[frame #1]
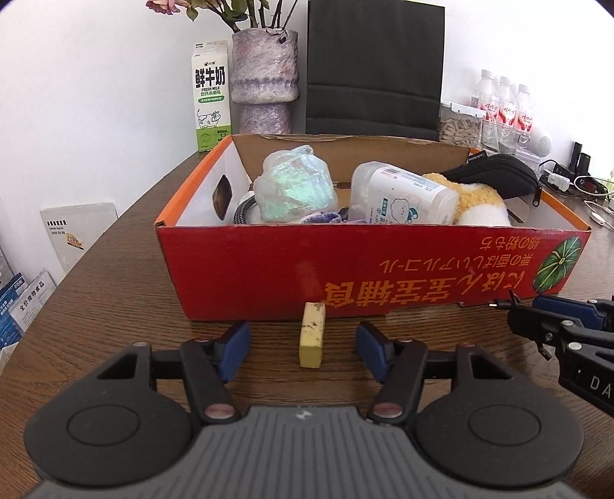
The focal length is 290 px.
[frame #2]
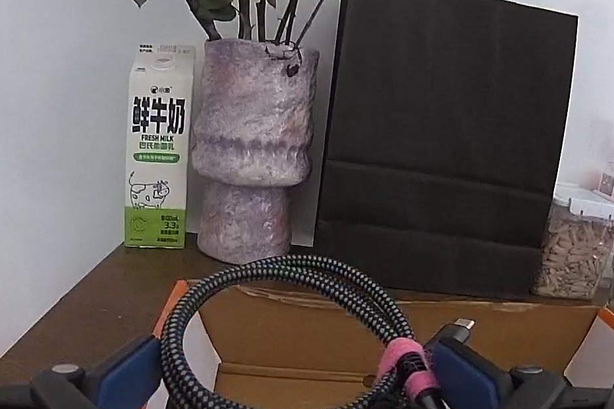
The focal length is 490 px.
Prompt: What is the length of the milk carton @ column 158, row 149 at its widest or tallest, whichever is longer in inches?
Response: 9.2 inches

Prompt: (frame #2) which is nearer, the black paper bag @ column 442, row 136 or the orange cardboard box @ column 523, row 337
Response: the orange cardboard box

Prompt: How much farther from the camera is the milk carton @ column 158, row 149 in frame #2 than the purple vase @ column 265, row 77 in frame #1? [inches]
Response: 3.9 inches

